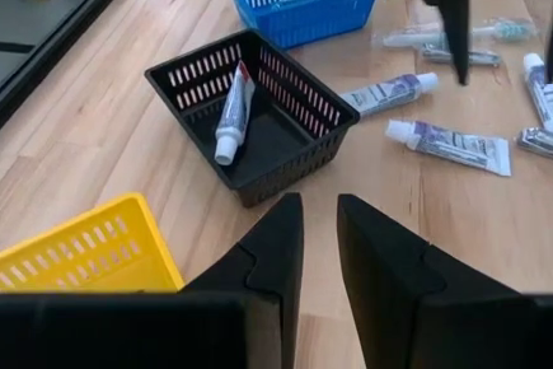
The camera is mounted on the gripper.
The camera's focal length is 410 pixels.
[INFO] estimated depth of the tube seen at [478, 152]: 33.5 cm
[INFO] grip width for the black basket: 11.4 cm
